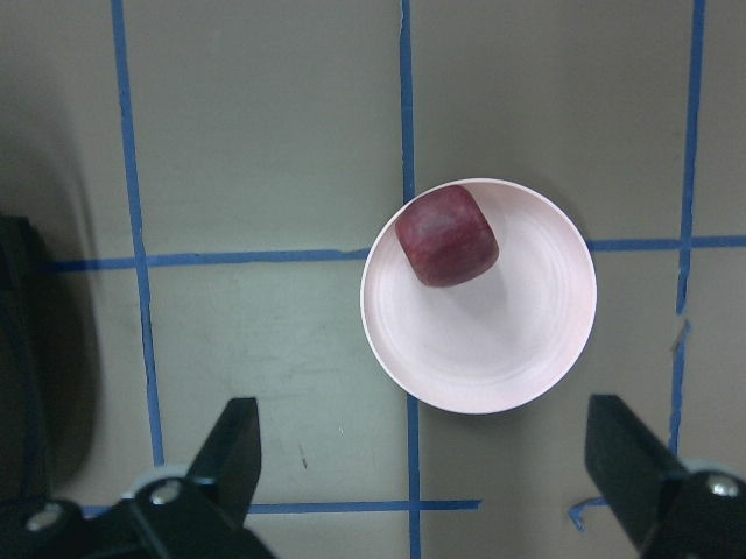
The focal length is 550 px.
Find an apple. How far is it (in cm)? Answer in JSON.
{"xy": [447, 233], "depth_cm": 39.5}
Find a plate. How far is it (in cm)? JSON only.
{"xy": [490, 348], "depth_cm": 48.1}
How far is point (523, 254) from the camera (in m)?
0.469
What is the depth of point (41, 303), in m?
0.488
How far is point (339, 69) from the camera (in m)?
0.456
